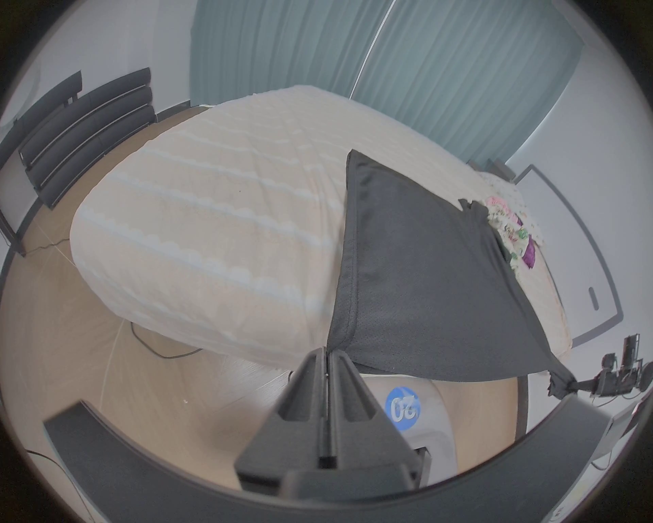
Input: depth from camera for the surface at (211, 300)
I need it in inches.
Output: About 6.0 in from the camera.
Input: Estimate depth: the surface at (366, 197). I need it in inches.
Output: Close to 11.1 in.
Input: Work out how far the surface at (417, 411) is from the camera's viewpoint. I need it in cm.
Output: Roughly 28.0 cm from the viewpoint.
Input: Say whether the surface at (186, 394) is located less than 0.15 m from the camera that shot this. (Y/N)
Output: N
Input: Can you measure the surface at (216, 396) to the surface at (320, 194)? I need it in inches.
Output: I get 23.6 in.
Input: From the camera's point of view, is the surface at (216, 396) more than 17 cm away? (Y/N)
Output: Y
